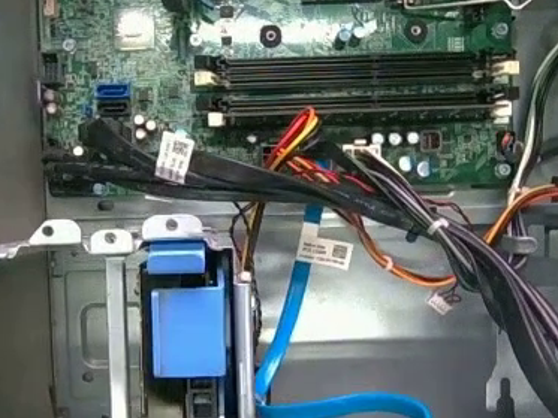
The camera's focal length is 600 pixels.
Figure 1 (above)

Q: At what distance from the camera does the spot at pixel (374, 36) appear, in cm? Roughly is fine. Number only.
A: 32
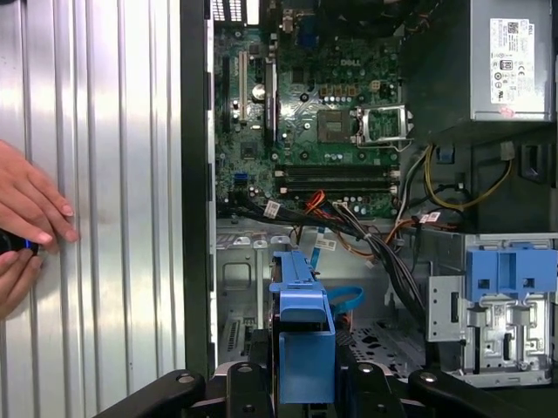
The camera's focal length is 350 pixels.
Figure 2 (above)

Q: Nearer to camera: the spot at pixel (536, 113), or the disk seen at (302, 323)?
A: disk seen at (302, 323)
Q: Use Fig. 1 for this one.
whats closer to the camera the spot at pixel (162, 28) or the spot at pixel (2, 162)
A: spot at pixel (2, 162)
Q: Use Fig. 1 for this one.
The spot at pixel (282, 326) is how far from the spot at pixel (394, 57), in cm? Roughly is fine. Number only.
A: 15
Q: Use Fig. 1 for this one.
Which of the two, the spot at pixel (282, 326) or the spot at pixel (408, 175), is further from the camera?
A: spot at pixel (408, 175)
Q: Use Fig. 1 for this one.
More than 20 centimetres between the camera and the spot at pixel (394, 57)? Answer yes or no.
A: yes
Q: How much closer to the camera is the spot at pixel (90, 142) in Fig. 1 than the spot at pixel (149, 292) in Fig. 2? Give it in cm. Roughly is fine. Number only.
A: 20
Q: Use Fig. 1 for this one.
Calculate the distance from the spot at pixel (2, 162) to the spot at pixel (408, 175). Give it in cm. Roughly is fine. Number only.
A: 20
